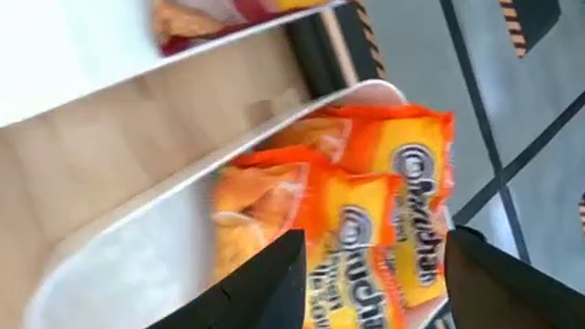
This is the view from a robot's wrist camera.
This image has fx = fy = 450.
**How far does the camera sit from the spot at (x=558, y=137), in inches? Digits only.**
81.9

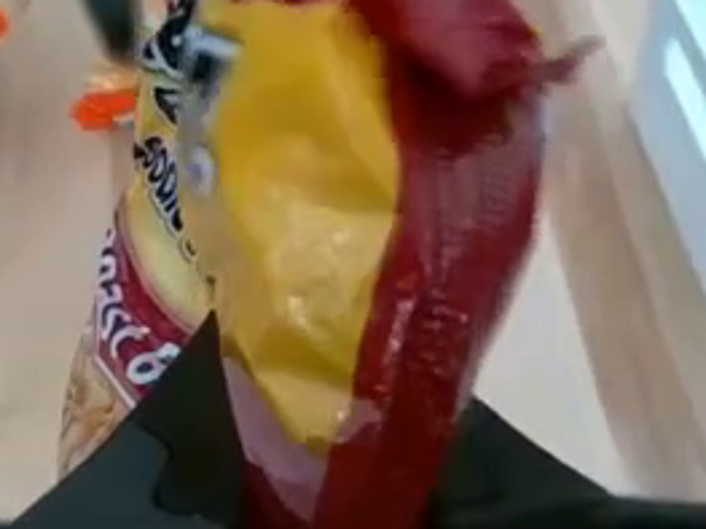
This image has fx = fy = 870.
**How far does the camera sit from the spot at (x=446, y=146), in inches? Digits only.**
2.7

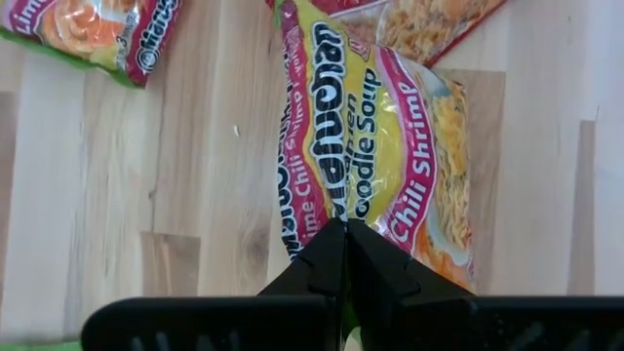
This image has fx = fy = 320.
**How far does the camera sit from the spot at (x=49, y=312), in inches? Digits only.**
8.0

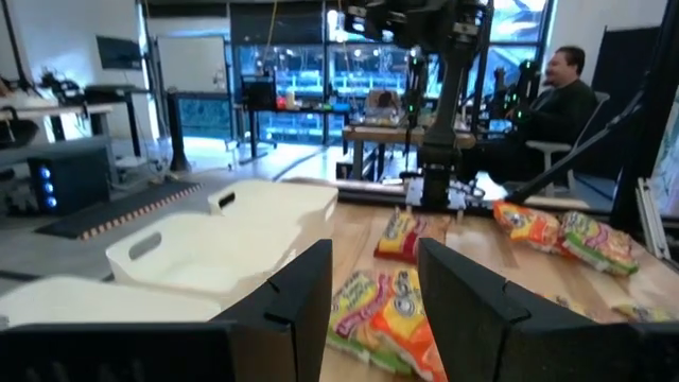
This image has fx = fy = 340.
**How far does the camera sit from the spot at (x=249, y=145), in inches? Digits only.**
176.4

